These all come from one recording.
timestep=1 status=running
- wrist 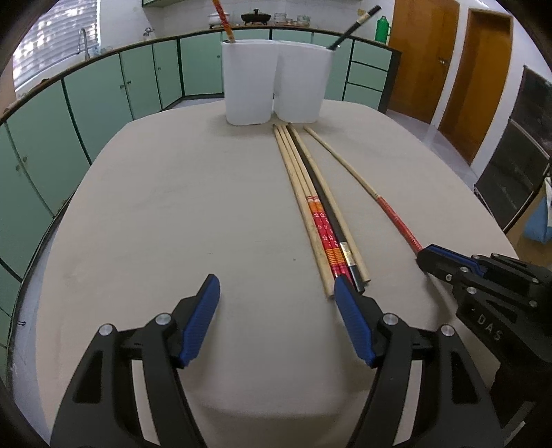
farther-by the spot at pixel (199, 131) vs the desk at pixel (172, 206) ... 9.1 cm.
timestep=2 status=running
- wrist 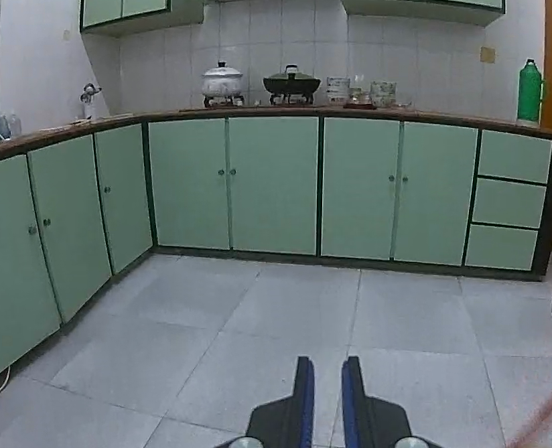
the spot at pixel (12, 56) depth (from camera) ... 168.3 cm.
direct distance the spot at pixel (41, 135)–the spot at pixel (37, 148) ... 10.9 cm.
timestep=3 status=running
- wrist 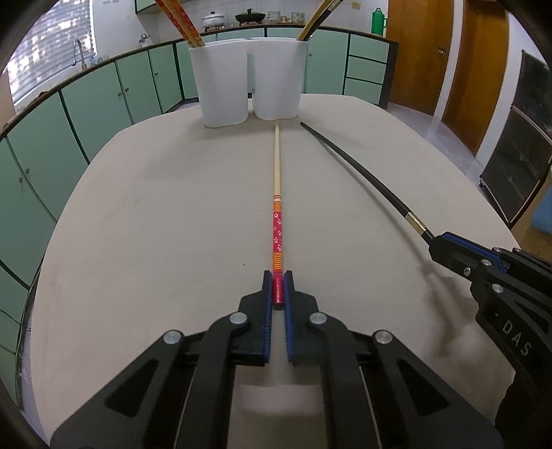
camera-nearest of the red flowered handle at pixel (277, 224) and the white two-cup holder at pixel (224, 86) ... The red flowered handle.
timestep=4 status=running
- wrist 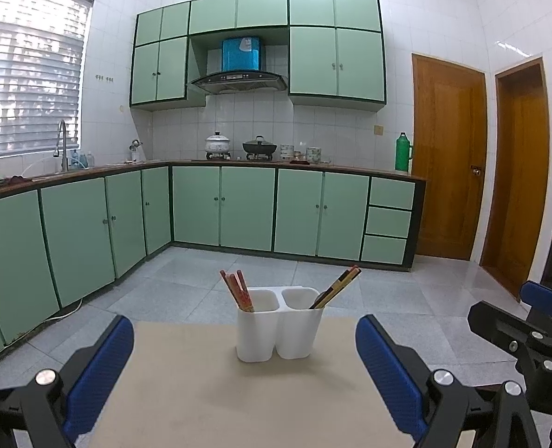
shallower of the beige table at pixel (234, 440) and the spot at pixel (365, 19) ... The beige table at pixel (234, 440).
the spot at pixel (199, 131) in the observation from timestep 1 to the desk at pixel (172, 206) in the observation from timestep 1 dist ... 14.9 cm.
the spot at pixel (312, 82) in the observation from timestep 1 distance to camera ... 23.5 cm.
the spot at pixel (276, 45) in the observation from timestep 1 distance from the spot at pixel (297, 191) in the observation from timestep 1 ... 18.1 cm.
